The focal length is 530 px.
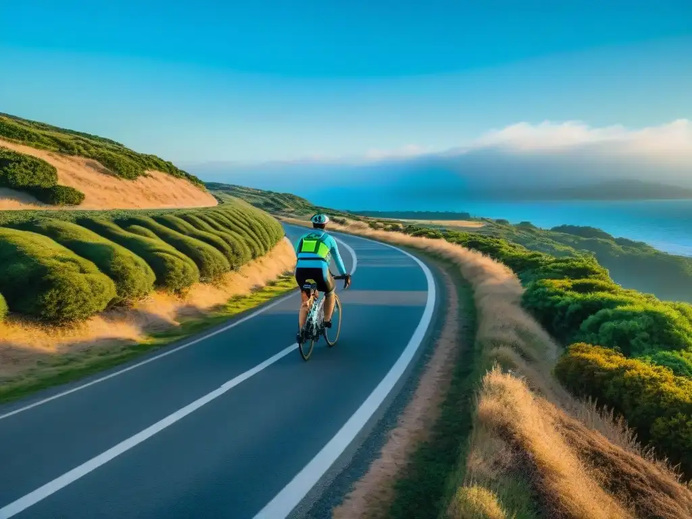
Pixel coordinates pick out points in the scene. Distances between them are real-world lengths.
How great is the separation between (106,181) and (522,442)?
32.1 metres

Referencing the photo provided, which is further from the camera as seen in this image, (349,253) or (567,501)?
(349,253)

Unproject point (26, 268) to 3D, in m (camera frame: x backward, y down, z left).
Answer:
(-10.08, 0.17, 6.04)

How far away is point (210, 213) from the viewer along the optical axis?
22.5m

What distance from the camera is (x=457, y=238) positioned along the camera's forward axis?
3797cm

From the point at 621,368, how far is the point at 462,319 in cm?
544

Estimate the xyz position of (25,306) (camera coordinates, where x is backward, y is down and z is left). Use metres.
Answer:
(-9.88, 0.87, 5.94)

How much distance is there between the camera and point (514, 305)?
46.0ft

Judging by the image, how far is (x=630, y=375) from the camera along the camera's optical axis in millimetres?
7277

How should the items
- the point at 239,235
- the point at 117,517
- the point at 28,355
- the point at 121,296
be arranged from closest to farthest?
the point at 117,517 → the point at 28,355 → the point at 121,296 → the point at 239,235

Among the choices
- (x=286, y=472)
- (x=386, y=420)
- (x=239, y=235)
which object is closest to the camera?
(x=286, y=472)

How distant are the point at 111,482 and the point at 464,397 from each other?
4580 millimetres

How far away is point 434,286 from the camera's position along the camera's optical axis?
18.2m

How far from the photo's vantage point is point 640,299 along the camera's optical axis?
13336 millimetres

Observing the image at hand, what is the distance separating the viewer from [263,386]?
773 cm

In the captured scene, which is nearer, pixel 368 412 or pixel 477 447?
pixel 477 447

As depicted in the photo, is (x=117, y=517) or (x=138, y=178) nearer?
(x=117, y=517)

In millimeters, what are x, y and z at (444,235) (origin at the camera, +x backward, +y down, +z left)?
(-43312, -1951, -7995)

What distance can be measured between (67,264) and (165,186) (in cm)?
2860

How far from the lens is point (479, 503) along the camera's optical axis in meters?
4.05

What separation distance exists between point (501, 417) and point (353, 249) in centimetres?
2752

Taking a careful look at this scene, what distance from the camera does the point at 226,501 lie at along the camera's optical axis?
180 inches

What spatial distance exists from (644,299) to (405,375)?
8.62 metres
